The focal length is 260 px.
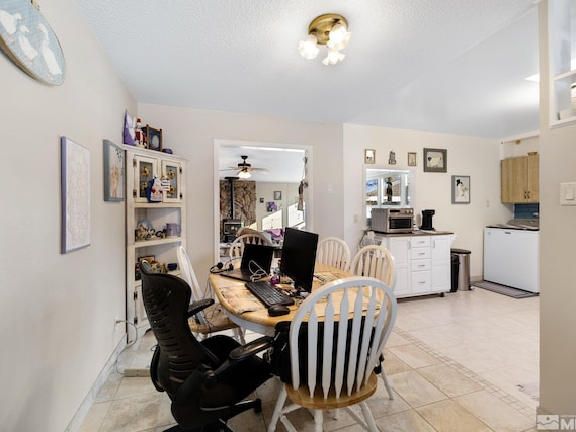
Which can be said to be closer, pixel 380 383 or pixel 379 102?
pixel 380 383

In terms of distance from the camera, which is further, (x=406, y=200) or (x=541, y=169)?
(x=406, y=200)

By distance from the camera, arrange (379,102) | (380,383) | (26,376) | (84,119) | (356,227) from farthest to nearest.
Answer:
(356,227) → (379,102) → (380,383) → (84,119) → (26,376)

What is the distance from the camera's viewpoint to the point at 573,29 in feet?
6.16

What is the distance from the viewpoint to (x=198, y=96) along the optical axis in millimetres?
2707

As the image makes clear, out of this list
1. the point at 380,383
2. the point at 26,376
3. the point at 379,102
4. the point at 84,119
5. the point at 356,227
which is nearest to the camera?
the point at 26,376

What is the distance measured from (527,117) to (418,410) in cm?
406

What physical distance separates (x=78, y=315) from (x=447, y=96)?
12.4 feet

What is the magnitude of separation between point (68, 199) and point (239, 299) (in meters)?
1.03

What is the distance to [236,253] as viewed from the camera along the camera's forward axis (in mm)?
2956

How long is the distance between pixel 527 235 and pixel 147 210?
513 centimetres

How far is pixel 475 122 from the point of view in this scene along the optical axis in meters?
3.91

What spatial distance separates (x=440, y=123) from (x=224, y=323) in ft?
13.0

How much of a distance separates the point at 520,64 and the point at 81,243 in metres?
3.54

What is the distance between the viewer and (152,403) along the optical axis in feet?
5.37

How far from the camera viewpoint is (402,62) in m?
2.13

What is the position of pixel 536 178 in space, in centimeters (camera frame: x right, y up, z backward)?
(384, 58, -433)

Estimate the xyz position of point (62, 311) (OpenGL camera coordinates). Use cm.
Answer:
(-115, -48, -128)

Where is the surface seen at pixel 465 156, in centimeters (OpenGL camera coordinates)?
(295, 100, -460)

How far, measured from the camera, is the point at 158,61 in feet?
6.65

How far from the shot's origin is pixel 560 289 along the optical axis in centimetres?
145

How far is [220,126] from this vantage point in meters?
3.15

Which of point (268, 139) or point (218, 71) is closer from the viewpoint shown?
point (218, 71)
